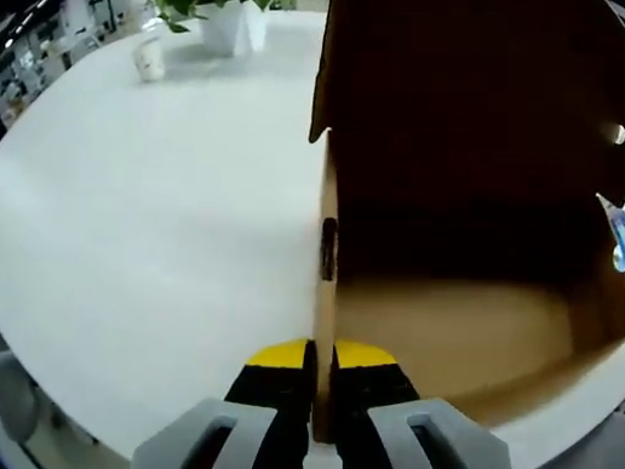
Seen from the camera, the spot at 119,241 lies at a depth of 19.5 centimetres.
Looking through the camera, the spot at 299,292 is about 18.4 centimetres away.
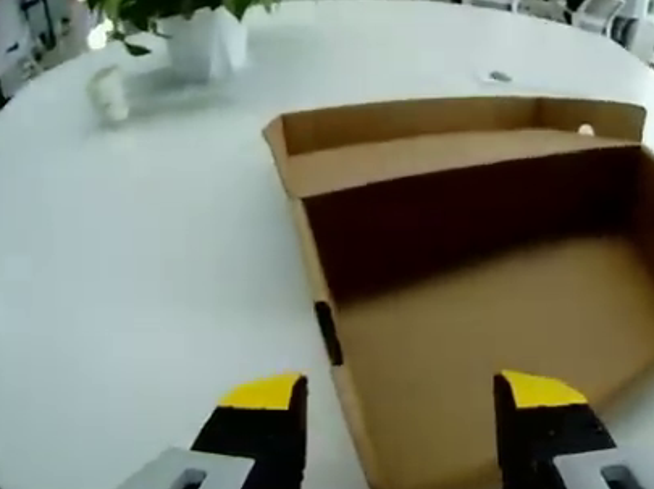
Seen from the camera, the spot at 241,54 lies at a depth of 50.9 centimetres.
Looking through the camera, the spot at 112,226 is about 30.8 centimetres away.
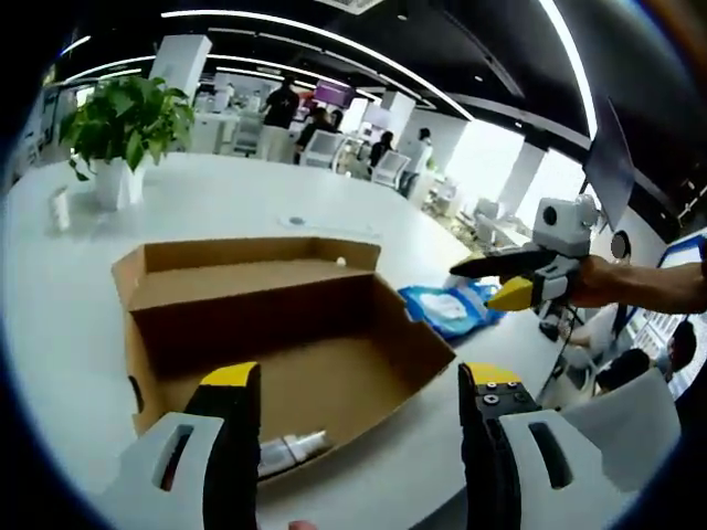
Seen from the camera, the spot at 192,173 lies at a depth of 56.6 centimetres.
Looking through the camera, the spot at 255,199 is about 56.5 centimetres away.
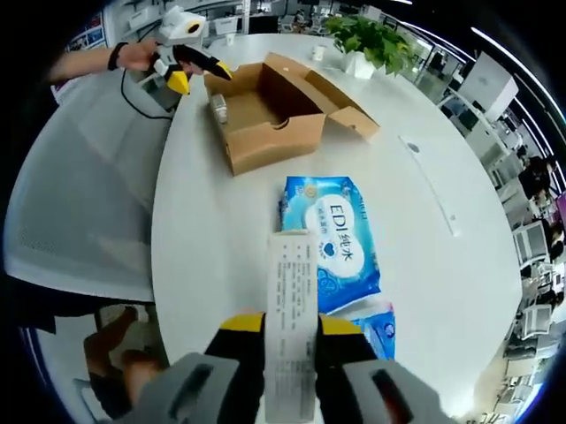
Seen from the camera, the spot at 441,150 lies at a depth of 42.4 centimetres.
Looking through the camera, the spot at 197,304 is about 20.9 centimetres away.
